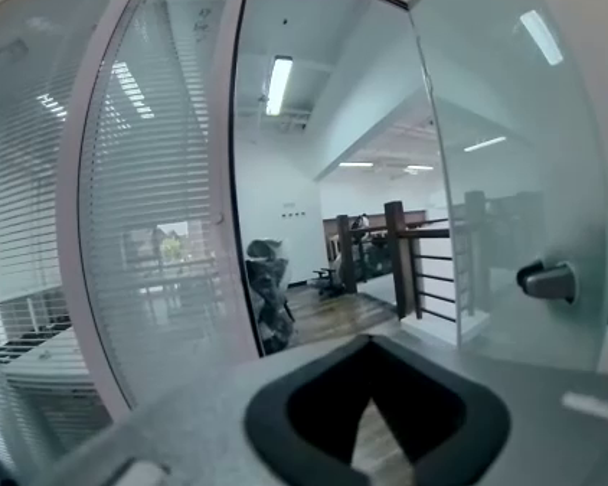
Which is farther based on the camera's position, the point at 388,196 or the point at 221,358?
the point at 388,196

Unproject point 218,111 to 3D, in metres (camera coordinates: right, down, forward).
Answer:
(-0.240, -0.337, 0.520)

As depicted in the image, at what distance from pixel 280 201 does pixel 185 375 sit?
3.57m

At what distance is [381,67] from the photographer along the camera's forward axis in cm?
162.0

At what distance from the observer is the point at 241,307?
21.64 inches

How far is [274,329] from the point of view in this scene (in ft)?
5.42

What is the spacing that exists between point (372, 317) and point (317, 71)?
338.8 cm

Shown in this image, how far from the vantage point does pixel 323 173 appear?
3.60 metres

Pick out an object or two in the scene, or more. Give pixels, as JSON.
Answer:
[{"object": "glass door", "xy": [509, 150]}]

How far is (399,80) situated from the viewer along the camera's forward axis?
4.720ft

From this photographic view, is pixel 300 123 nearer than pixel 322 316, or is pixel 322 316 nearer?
pixel 322 316

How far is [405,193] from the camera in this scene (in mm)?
4291

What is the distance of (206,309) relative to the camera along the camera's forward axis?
53.6 cm

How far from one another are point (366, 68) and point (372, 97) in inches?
15.19

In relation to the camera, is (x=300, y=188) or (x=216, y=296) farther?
(x=300, y=188)

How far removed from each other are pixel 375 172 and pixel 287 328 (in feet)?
11.98

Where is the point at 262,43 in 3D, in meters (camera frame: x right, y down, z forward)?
(-0.644, -2.395, 2.116)

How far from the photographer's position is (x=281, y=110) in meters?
3.48
